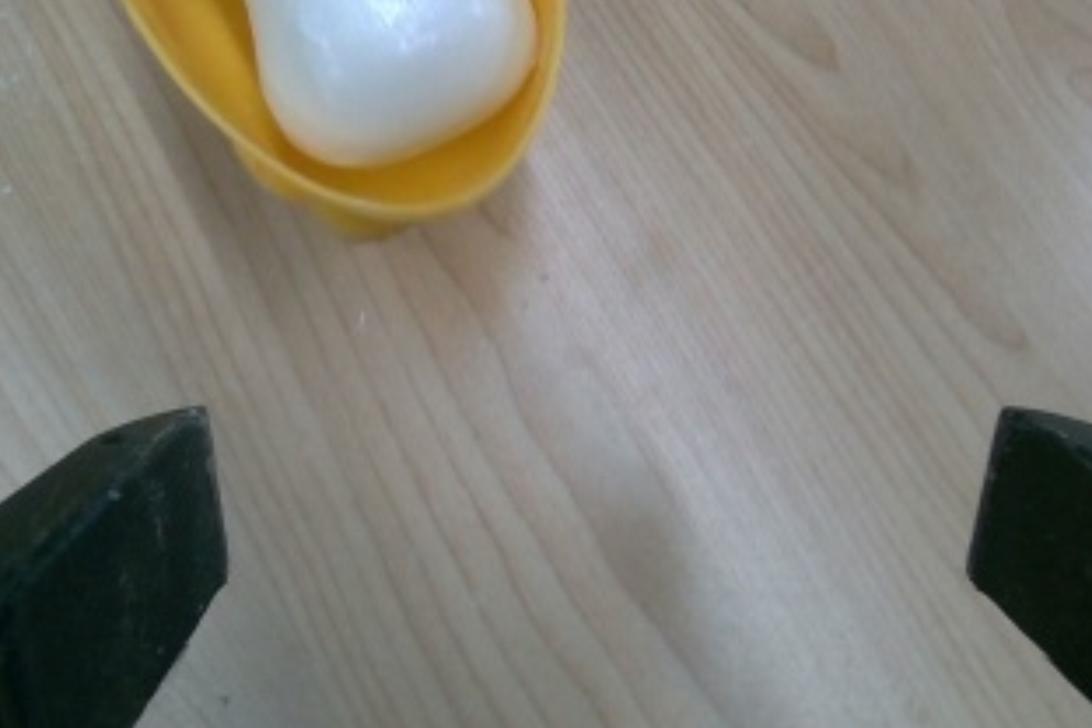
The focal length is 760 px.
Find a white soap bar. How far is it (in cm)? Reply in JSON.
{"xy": [393, 50], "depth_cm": 12.5}
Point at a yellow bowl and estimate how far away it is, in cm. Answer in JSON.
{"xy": [187, 12], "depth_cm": 14.2}
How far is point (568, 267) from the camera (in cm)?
18.0
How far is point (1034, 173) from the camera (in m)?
0.189
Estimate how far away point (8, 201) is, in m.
0.176
